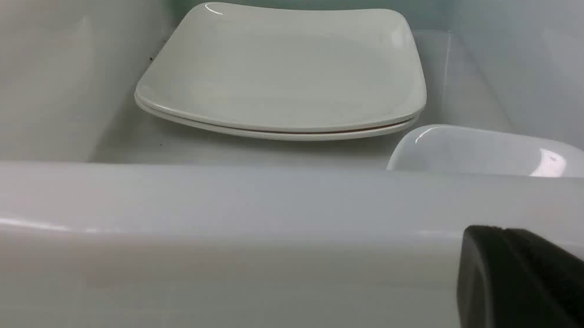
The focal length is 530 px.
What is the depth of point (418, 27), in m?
0.615
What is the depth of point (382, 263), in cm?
14.4
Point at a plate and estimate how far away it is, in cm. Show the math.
Position in the image: (258, 69)
Edges: (152, 63), (422, 74)
Apparent size = √((422 - 152)² + (74 - 63)²) = 270 px
Physical size ≈ 23.3 cm
Depth = focal length × physical size / apparent size = 530 × 23.3 / 270 = 45.7 cm
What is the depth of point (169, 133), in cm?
42.1
